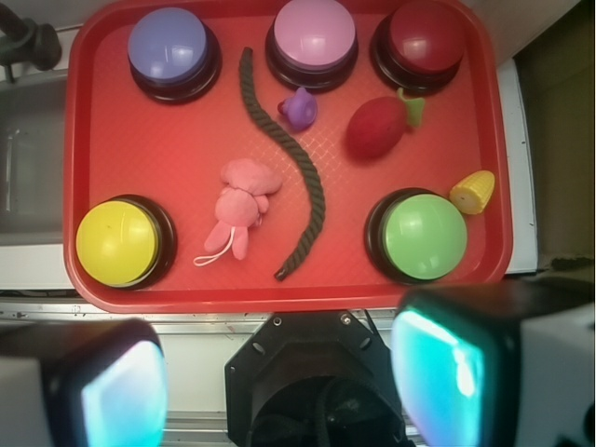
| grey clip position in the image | Grey clip not found. |
